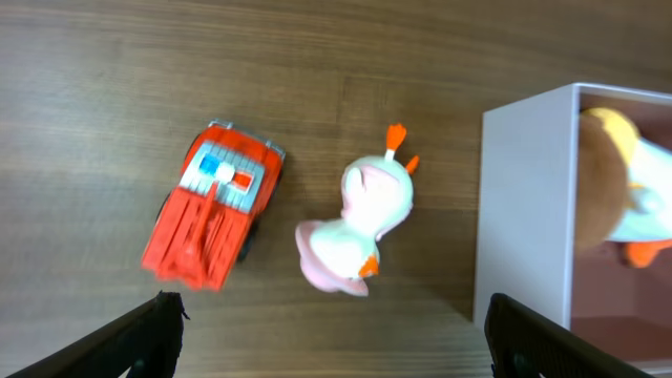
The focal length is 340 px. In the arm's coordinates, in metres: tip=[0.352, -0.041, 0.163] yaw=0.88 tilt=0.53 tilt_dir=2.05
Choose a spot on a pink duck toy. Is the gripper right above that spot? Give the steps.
Pink duck toy: pixel (334, 242)
Going straight down, the gripper lands at: (284, 239)
Gap right in the image ≈ 0.029 m
Gap up in the image ≈ 0.004 m
Image right, in the arm's axes = (cos(yaw), sin(yaw)) = (cos(0.88), sin(0.88)) = (0.637, 0.771)
Image up, in the arm's axes = (-sin(yaw), cos(yaw)) = (-0.771, 0.637)
Move = gap right × image right + gap up × image up = 0.029 × (0.637, 0.771) + 0.004 × (-0.771, 0.637) = (0.015, 0.025) m
Goal = tip + move = (0.352, -0.041) + (0.015, 0.025) = (0.367, -0.016) m
Length of the move = √(0.015² + 0.025²) = 0.029 m
Lined up (within 0.02 m)? 0.029 ≥ 0.02, so no
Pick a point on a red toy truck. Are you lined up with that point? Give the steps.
Red toy truck: pixel (217, 200)
Going straight down, the gripper lands at: (284, 239)
Gap right in the image ≈ -0.043 m
Gap up in the image ≈ 0.031 m
Image right, in the arm's axes = (cos(yaw), sin(yaw)) = (cos(0.88), sin(0.88)) = (0.637, 0.771)
Image up, in the arm's axes = (-sin(yaw), cos(yaw)) = (-0.771, 0.637)
Move = gap right × image right + gap up × image up = -0.043 × (0.637, 0.771) + 0.031 × (-0.771, 0.637) = (-0.051, -0.013) m
Goal = tip + move = (0.352, -0.041) + (-0.051, -0.013) = (0.301, -0.054) m
Length of the move = √((-0.051)² + (-0.013)²) = 0.053 m
Lined up (within 0.02 m)? 0.053 ≥ 0.02, so no
